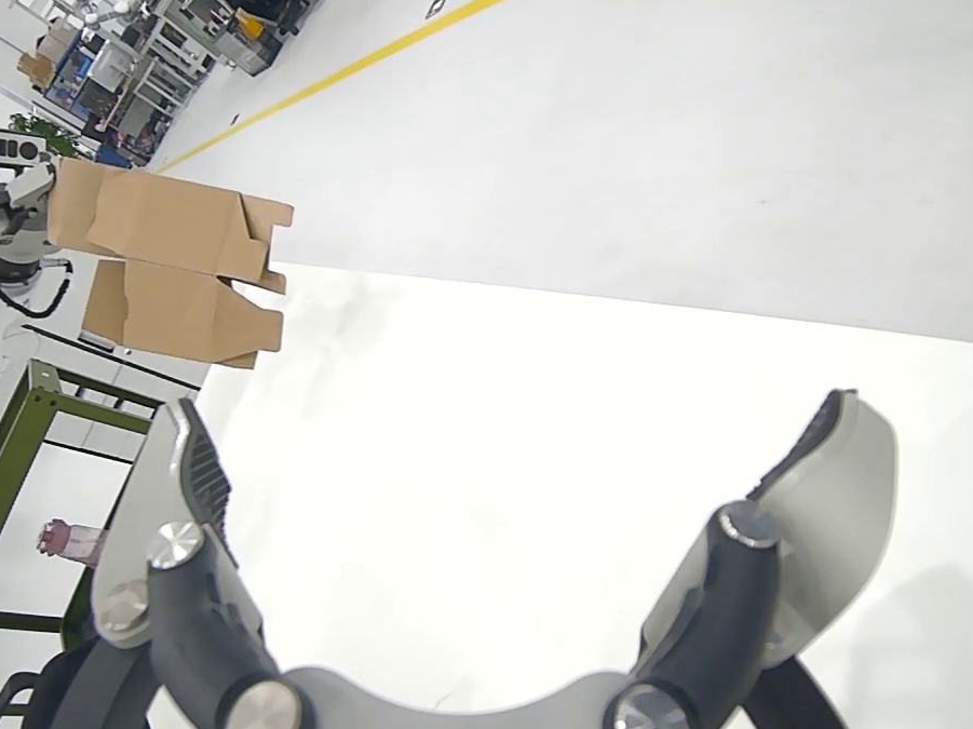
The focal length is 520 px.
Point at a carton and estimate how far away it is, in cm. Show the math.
Position in the image: (172, 245)
Opposite edges: (150, 350), (183, 181)
Span in pixels = √((183 − 150)² + (350 − 181)²) = 172 px
Real span ≈ 15.3 cm
Depth = focal length × real span ÷ span in pixels = 520 × 15.3 ÷ 172 = 46.3 cm
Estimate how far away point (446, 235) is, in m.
1.65
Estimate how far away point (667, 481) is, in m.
0.29
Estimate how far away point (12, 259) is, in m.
0.48
